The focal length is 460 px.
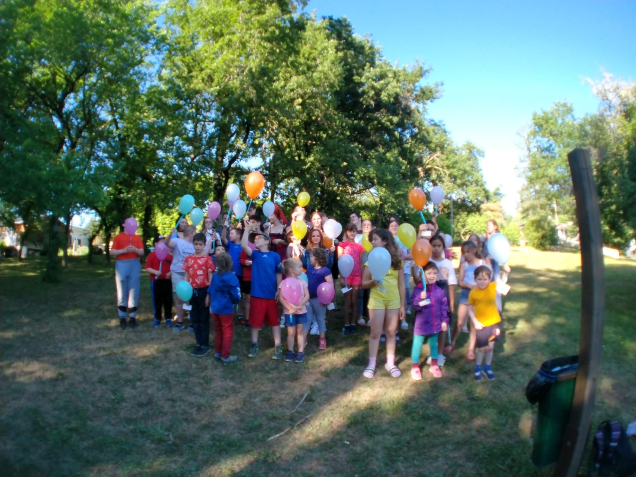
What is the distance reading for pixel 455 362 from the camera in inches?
249

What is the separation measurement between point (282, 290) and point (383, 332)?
210cm

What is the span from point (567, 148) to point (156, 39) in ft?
123

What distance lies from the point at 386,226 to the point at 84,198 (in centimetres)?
1423

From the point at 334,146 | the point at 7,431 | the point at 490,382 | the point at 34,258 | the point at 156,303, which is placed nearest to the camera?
the point at 7,431

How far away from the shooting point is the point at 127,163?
14.5 meters

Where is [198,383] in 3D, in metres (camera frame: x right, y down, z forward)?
(-1.42, 1.74, 5.54)

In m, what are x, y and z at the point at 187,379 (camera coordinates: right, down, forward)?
(-1.59, 1.72, 5.64)

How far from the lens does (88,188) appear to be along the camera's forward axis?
33.1ft

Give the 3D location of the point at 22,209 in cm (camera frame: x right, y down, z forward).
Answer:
(-765, -75, 1199)

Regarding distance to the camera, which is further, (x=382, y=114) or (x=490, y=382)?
(x=382, y=114)

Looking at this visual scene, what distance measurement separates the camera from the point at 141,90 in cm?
1478

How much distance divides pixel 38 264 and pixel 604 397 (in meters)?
19.1

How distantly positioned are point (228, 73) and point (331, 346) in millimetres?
11413

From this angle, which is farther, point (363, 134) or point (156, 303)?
point (363, 134)

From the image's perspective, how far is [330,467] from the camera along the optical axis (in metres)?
3.94

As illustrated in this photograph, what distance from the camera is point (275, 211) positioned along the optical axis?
325 inches

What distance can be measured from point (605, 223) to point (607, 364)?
6576 mm

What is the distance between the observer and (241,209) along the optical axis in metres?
7.70

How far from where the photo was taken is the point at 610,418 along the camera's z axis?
192 inches

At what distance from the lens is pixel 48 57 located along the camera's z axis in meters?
10.7

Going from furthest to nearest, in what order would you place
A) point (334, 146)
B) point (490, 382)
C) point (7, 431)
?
point (334, 146)
point (490, 382)
point (7, 431)

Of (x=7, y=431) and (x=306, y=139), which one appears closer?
(x=7, y=431)
